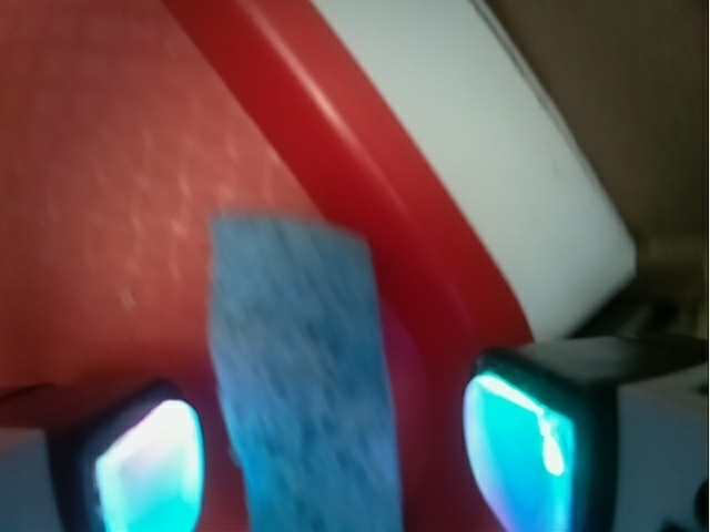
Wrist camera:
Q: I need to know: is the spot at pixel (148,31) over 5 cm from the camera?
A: Yep
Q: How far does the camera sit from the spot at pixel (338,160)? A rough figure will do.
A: 7 cm
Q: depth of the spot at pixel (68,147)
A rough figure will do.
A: 7 cm
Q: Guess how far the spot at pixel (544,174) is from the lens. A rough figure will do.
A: 9 cm
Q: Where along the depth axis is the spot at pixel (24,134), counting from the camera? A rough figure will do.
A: 7 cm
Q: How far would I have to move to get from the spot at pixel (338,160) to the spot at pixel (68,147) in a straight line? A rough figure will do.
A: 5 cm
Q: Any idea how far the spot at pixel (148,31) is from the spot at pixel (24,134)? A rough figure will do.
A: 3 cm
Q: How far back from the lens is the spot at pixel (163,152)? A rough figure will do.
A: 7 cm
